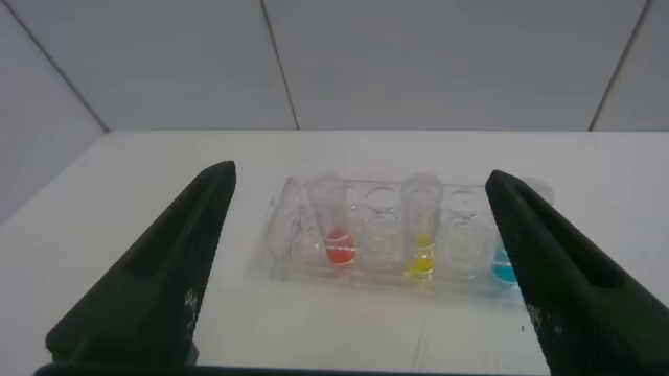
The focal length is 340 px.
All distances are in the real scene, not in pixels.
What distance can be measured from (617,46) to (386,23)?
246 millimetres

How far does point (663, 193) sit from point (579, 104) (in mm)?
131

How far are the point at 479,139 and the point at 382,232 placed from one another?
0.21 m

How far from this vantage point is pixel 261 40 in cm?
43.5

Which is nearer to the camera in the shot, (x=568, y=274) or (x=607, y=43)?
(x=568, y=274)

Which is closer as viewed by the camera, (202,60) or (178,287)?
(178,287)

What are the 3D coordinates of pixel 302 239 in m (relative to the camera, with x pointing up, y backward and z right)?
(-0.054, -0.385, -0.033)

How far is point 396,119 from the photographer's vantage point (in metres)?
0.48

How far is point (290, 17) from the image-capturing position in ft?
1.33

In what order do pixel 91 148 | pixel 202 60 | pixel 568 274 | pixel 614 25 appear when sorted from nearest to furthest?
1. pixel 568 274
2. pixel 614 25
3. pixel 202 60
4. pixel 91 148

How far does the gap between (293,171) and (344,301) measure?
0.21m

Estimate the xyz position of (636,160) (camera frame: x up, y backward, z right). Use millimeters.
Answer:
(36, -385, 349)

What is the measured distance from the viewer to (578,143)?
418 mm

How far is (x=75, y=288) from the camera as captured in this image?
1.292 ft

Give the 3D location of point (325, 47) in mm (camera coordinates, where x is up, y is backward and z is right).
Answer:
(181, -425, -8)

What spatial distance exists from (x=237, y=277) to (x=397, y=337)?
0.588 feet

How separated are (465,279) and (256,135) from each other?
0.38 meters

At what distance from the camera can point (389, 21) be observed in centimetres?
38.7

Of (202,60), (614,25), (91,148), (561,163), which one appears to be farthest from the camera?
(91,148)

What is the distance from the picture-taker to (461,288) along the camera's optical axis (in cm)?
31.7

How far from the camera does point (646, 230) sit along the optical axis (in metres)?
0.32

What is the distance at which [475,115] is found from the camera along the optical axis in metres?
0.45

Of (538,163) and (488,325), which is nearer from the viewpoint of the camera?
(488,325)
